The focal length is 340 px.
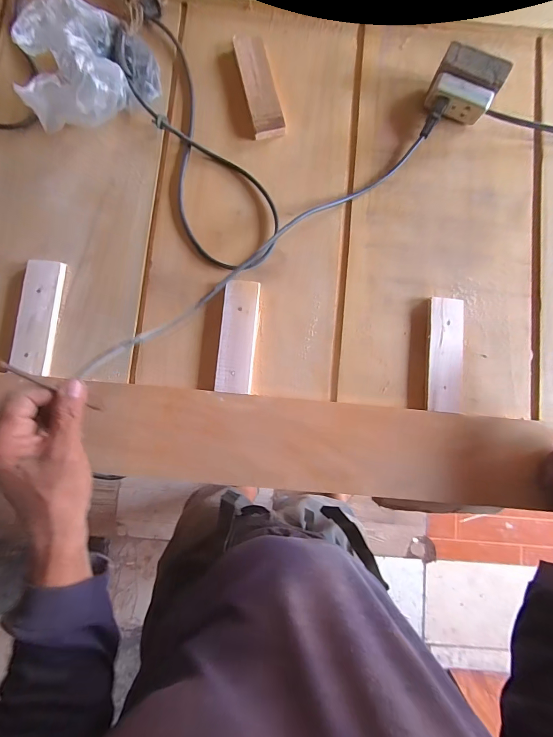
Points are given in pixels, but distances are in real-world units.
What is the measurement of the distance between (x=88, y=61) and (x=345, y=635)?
618 millimetres

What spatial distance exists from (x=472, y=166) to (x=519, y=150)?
6.9cm

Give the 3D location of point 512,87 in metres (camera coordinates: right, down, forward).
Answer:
(0.343, -0.408, 0.488)

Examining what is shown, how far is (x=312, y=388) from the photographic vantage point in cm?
44.6

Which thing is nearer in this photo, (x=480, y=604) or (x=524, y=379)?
(x=524, y=379)

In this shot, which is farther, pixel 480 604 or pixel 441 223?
pixel 480 604

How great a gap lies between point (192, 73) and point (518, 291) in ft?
1.83

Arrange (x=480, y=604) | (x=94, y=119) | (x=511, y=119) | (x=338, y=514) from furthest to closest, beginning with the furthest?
(x=480, y=604) → (x=338, y=514) → (x=511, y=119) → (x=94, y=119)

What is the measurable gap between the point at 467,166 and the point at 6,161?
65.8cm

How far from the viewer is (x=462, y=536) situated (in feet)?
4.29

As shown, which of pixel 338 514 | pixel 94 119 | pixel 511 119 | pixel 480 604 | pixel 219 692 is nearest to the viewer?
pixel 219 692

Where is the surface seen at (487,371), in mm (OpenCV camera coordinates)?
(283, 3, 450)

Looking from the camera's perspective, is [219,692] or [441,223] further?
[441,223]

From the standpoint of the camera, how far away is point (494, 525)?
131.6 cm

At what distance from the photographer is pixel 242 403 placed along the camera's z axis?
0.43m

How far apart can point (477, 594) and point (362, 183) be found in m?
1.53

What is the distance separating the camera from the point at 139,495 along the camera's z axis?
129.1 cm

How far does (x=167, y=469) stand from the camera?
42.4 centimetres

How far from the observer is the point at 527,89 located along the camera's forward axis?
48.8 centimetres

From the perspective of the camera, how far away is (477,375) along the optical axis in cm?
45.0

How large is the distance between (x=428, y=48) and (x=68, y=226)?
581 millimetres

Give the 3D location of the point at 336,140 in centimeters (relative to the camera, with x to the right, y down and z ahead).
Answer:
(8.6, -32.6, 48.1)

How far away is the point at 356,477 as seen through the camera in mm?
419
